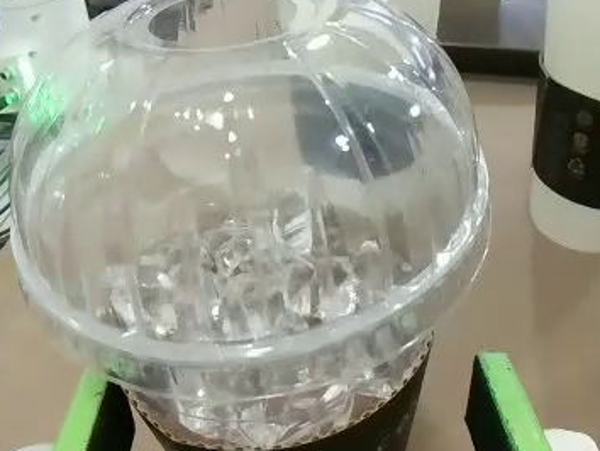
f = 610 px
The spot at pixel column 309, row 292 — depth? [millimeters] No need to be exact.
89
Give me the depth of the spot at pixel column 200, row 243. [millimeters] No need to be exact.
90
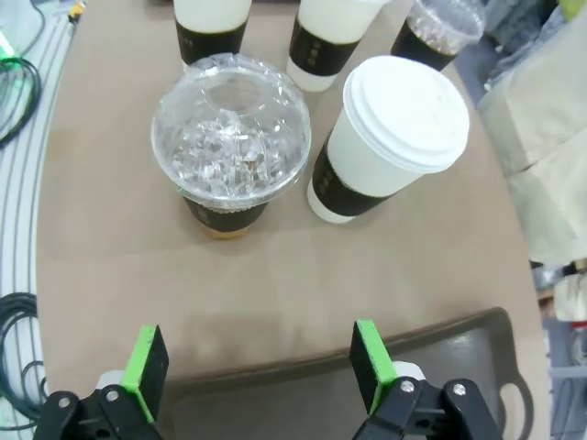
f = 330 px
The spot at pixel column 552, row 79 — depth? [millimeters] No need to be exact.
361
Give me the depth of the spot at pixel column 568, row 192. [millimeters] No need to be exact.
398
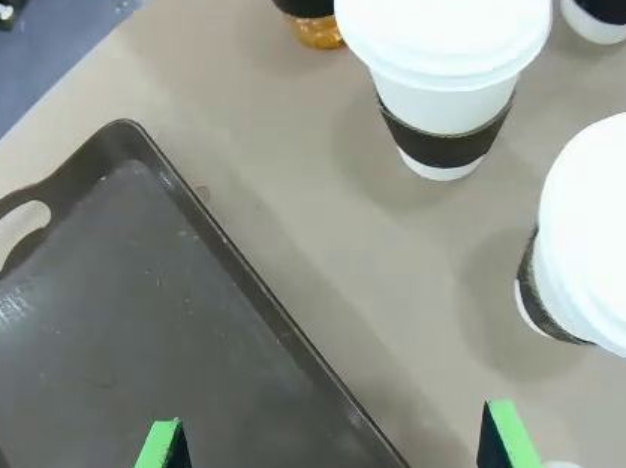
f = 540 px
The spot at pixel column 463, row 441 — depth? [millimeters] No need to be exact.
309
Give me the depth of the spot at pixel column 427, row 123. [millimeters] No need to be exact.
249
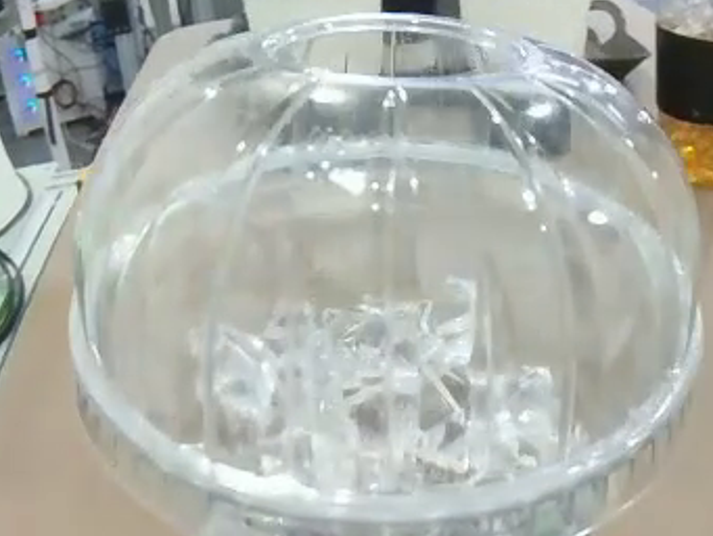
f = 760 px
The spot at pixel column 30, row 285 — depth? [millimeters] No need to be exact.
729
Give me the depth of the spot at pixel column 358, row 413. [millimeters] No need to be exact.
87
